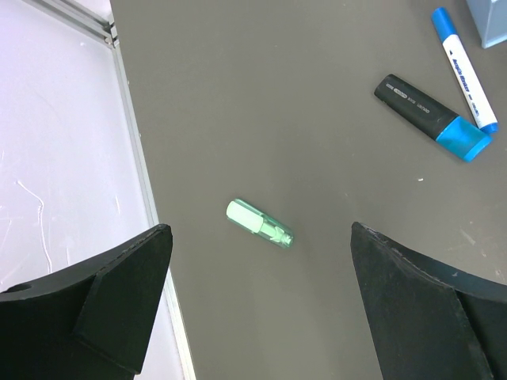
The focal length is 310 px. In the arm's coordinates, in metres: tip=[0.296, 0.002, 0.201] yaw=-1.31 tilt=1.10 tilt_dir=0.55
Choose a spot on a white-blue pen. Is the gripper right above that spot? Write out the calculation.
White-blue pen: at (472, 90)
Going straight down, the gripper lands at: (349, 234)
Error right in the image ≈ 0.111 m
Error up in the image ≈ 0.120 m
Image right, in the arm's axes = (cos(yaw), sin(yaw)) = (cos(-1.31), sin(-1.31)) = (0.258, -0.966)
Image up, in the arm's axes = (-sin(yaw), cos(yaw)) = (0.966, 0.258)
Move = error right × image right + error up × image up = 0.111 × (0.258, -0.966) + 0.120 × (0.966, 0.258) = (0.145, -0.076) m
Goal = tip + move = (0.296, 0.002) + (0.145, -0.076) = (0.441, -0.074) m
Length of the move = √(0.145² + (-0.076)²) = 0.164 m
Lined up (within 0.02 m)? 0.164 ≥ 0.02, so no
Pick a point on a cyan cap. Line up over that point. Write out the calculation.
Cyan cap: at (462, 138)
Going straight down, the gripper lands at: (349, 234)
Error right in the image ≈ 0.099 m
Error up in the image ≈ 0.078 m
Image right, in the arm's axes = (cos(yaw), sin(yaw)) = (cos(-1.31), sin(-1.31)) = (0.258, -0.966)
Image up, in the arm's axes = (-sin(yaw), cos(yaw)) = (0.966, 0.258)
Move = error right × image right + error up × image up = 0.099 × (0.258, -0.966) + 0.078 × (0.966, 0.258) = (0.101, -0.076) m
Goal = tip + move = (0.296, 0.002) + (0.101, -0.076) = (0.397, -0.074) m
Length of the move = √(0.101² + (-0.076)²) = 0.126 m
Already lined up (within 0.02 m)? 0.126 ≥ 0.02, so no
